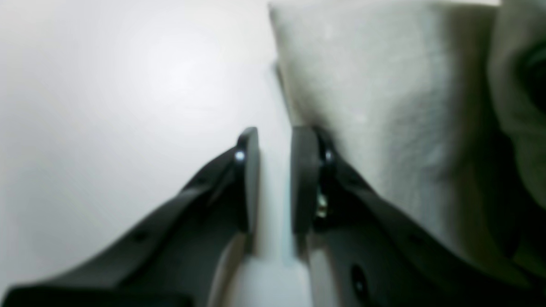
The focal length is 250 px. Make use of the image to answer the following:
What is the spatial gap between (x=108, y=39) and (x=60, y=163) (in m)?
0.061

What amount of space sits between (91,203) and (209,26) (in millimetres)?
98

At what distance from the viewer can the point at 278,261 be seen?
10.6 centimetres

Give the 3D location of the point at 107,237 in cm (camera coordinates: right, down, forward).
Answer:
(-6.7, 3.4, 10.2)

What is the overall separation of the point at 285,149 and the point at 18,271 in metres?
0.116

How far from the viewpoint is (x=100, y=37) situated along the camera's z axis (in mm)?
121

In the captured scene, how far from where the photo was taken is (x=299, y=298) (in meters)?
0.104

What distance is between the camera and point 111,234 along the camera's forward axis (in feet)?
0.336

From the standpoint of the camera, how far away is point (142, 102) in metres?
0.117

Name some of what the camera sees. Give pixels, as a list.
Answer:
- t-shirt (370, 82)

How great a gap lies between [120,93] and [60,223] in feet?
0.196

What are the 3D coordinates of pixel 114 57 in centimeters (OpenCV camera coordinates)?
(-7.4, -4.5, 12.0)

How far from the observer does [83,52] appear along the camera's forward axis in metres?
0.118

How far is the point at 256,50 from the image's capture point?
13.0cm

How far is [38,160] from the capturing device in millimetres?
106
